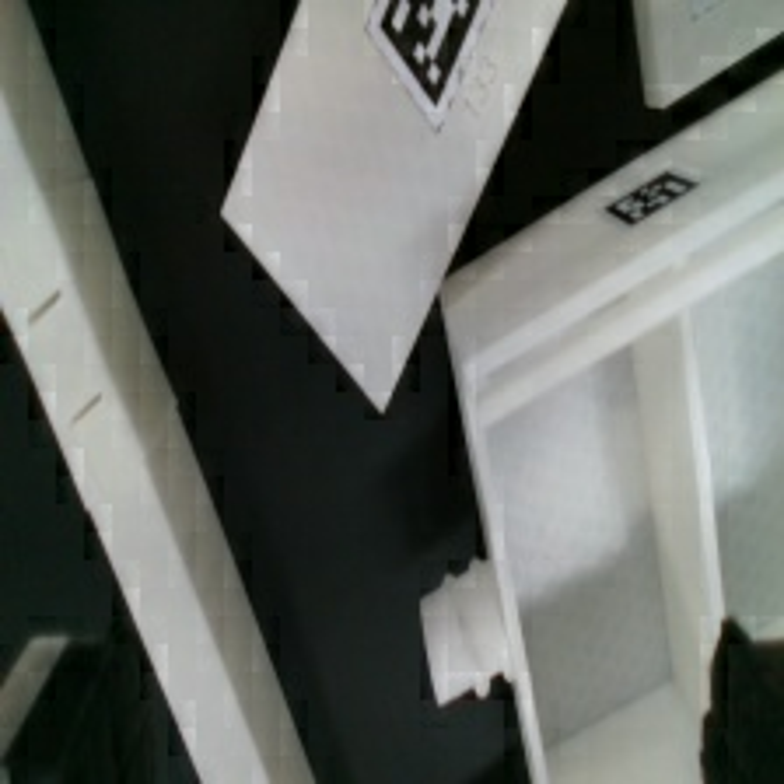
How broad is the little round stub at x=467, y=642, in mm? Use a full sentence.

A grasp on the little round stub at x=467, y=642 requires a jaw opening of about 24 millimeters.

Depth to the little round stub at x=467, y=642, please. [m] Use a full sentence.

The little round stub at x=467, y=642 is at a depth of 0.178 meters.

